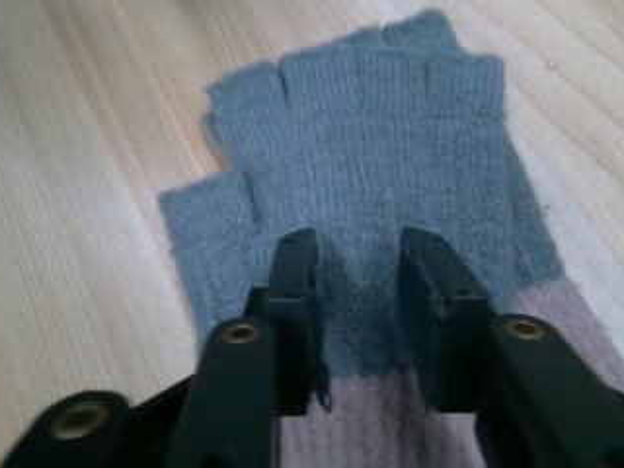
1. the depth at pixel <34, 270>? In cm, please.
From where the picture was taken, pixel <34, 270> is about 15.1 cm away.
2. In the actual world, pixel <34, 270> is how far from pixel <135, 320>? In cm, please.
The distance of pixel <34, 270> from pixel <135, 320> is about 4.3 cm.
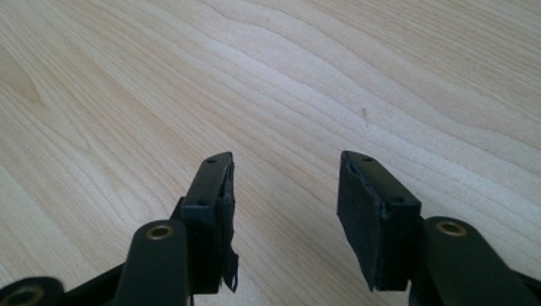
3. the depth at pixel <205, 54>? In cm, please.
From where the picture was taken, pixel <205, 54> is about 17.6 cm away.
4. In the actual world, pixel <271, 219> is how far from pixel <205, 54>? In cm, please.
The distance of pixel <271, 219> from pixel <205, 54> is about 9.9 cm.
